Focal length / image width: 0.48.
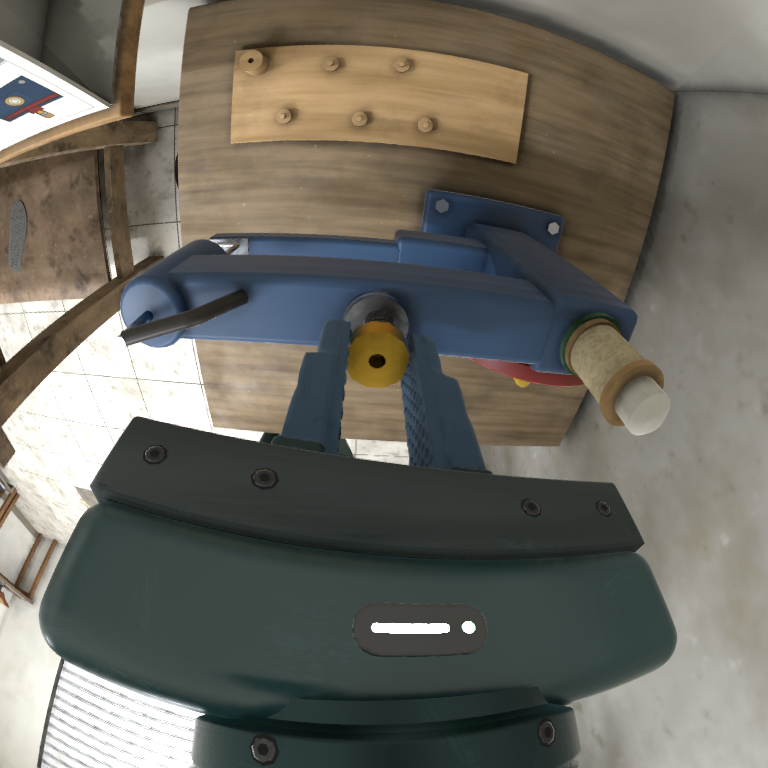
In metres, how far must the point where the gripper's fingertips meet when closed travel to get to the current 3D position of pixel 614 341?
0.115

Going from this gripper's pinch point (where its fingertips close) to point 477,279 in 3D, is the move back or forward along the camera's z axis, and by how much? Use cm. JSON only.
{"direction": "forward", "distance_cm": 3.1}

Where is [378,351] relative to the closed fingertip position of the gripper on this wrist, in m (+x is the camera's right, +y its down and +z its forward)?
(0.001, 0.003, -0.013)

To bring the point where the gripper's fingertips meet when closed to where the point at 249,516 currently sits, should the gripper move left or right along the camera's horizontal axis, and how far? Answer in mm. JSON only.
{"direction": "left", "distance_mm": 18}

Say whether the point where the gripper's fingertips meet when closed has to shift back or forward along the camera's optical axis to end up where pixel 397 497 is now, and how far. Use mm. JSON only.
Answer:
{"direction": "back", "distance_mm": 91}

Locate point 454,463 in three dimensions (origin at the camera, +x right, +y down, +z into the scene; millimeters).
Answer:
(18, 20, 89)

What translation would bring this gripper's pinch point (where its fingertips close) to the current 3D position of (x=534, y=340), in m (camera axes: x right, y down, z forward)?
(0.082, -0.008, 0.028)

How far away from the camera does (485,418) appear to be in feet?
1.630

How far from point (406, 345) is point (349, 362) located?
0.023 metres

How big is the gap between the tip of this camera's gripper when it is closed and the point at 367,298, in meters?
0.025

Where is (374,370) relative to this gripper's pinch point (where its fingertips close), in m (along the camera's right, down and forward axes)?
(-0.001, 0.010, -0.008)

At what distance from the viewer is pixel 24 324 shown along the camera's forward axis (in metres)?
1.133

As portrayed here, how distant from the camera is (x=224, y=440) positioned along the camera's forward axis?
0.062 m

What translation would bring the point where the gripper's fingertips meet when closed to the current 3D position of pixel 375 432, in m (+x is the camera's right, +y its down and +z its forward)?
(-0.009, 0.083, 0.354)

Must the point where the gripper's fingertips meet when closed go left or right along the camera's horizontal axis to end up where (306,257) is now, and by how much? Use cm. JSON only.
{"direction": "left", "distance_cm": 3.8}

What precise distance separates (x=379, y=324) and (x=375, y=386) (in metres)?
0.026

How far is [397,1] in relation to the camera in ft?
0.673

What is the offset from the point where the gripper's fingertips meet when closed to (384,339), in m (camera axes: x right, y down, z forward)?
(0.003, -0.002, -0.016)

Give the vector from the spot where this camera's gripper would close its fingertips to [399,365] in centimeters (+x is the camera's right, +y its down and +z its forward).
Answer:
(0.9, 0.8, -0.9)

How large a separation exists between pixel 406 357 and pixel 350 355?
22 mm
